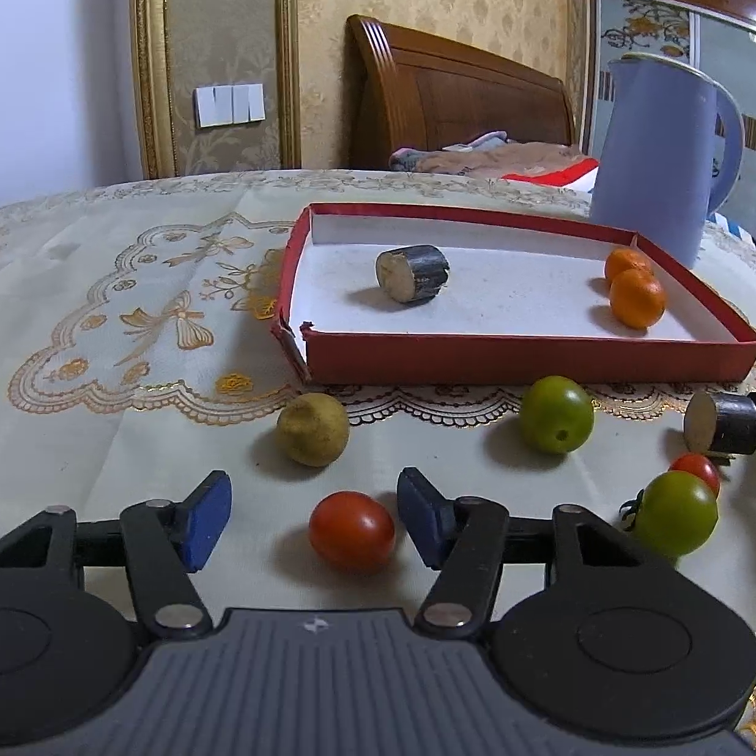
Sweeping your eyes left to right across the picture, which one do you see second, the small red tomato at (350, 529) or the blue kettle? The blue kettle
Would 'it's to the right of the blue kettle' be a correct hint for locating the small red tomato at (350, 529) in this photo? No
In the picture, is moving to the red box at (520, 311) from the centre a move towards or away from the left edge? Away from
If the photo were rotated a quarter turn clockwise, would the red box at (520, 311) end up nearer the bottom or top? Bottom
For which would a laser rangefinder at the camera measure a longer light flight time: the blue kettle or the small red tomato at (350, 529)? The blue kettle
